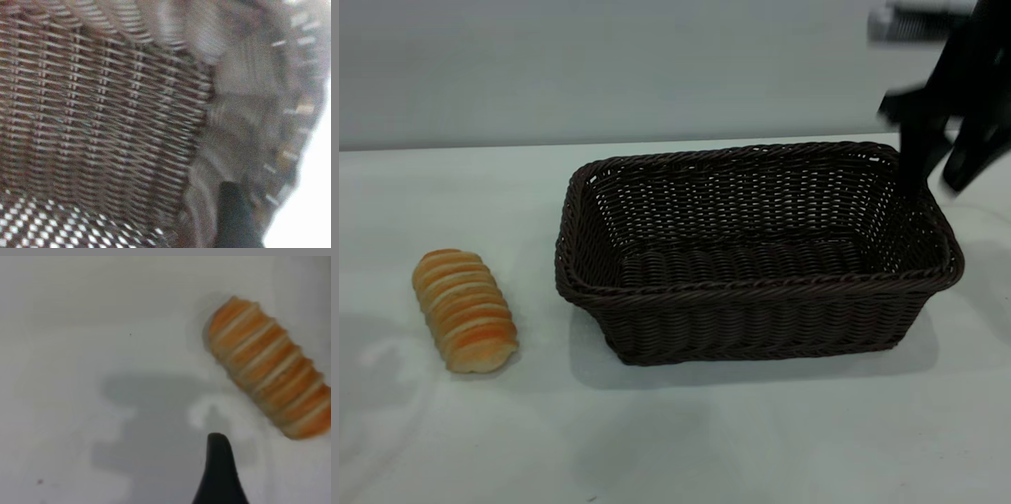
What distance separates the spot at (127, 78) from the camera? Answer in cm. Round it. Answer: That's 22 cm.
depth from camera for the spot at (325, 216)
Answer in cm. Round it. Answer: 23 cm.
Can you measure the spot at (167, 118) to the spot at (135, 107)? Answer in cm. Round it. Answer: It comes to 2 cm.
the camera and the spot at (314, 190) less than 30 cm apart? Answer: Yes.
How far is the spot at (325, 216) away from the spot at (127, 78)? Answer in cm. Round it. Answer: About 18 cm, straight-line.
Camera distance of the spot at (167, 118)? Answer in cm. Round it. Answer: It's about 22 cm away.
how far apart the spot at (72, 85) and the spot at (314, 190)
Answer in cm. Round it. Answer: My estimate is 19 cm.
How far from the camera would you say the spot at (72, 85) is? Answer in cm. Round it. Answer: Roughly 23 cm from the viewpoint.
